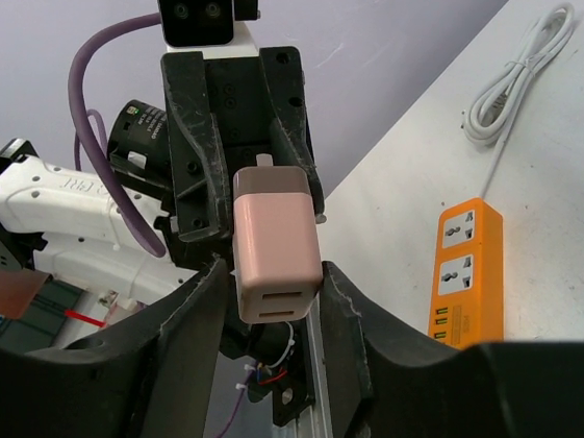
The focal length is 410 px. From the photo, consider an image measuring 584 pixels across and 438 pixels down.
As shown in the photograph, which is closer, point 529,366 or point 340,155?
point 529,366

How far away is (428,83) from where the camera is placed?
699 millimetres

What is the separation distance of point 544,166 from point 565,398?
41.2 cm

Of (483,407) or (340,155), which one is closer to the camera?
(483,407)

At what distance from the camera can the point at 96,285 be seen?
0.45 meters

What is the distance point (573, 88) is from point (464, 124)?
0.10 m

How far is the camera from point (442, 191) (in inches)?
18.96

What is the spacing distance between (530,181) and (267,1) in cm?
46.6

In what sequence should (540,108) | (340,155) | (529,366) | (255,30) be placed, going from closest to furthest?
(529,366) → (540,108) → (255,30) → (340,155)

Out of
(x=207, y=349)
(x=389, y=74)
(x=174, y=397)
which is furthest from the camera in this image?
(x=389, y=74)

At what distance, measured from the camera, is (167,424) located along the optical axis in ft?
0.26

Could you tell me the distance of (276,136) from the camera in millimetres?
195

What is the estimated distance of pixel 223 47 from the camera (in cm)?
24.5

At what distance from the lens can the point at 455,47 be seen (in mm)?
668

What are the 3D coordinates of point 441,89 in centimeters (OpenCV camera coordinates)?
(22.6, -19.5, 61.5)

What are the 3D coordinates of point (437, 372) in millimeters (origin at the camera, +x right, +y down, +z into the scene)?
(15, 16, 42)

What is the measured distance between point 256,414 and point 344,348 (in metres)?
0.52

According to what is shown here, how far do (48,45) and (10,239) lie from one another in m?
0.39

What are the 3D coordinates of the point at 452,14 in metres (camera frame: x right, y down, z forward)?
(0.253, -0.322, 0.643)

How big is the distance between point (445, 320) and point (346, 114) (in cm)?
47.1

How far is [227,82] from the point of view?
22.7 cm

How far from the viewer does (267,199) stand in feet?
0.45
